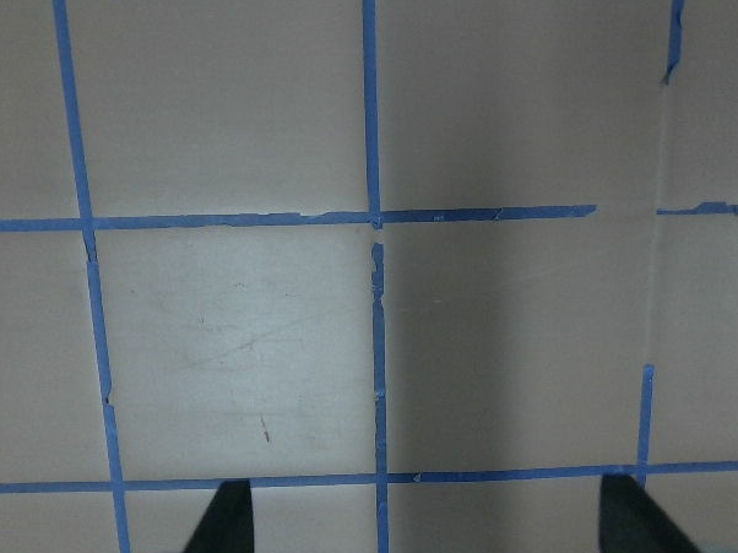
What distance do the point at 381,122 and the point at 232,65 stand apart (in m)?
0.126

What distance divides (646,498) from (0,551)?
24.02 inches

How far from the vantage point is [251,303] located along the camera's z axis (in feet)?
1.606

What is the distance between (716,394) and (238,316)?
43.4 centimetres

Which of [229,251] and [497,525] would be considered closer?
[229,251]

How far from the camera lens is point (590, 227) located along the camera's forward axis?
0.480 meters

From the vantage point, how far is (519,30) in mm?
451

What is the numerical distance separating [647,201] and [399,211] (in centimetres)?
21.0

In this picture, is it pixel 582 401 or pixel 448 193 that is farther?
pixel 582 401

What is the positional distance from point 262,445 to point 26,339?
0.224 metres

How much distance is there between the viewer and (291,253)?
48.2 centimetres

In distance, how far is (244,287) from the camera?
19.18 inches

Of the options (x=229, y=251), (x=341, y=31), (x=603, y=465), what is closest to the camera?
(x=341, y=31)

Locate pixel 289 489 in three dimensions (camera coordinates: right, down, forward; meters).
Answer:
(-0.073, 0.197, 0.522)

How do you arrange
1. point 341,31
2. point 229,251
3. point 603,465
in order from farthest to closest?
point 603,465, point 229,251, point 341,31

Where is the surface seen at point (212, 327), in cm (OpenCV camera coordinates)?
(-13.5, 4.5, 49.3)

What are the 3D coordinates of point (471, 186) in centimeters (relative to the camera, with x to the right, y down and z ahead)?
(8.5, -7.4, 47.3)

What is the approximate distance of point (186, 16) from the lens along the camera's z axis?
0.447 metres

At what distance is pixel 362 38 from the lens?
1.481 feet

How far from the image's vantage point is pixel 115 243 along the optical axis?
1.573 feet

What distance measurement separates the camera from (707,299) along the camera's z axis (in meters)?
0.493

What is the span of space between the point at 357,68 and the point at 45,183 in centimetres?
27.1

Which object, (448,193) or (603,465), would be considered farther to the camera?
(603,465)
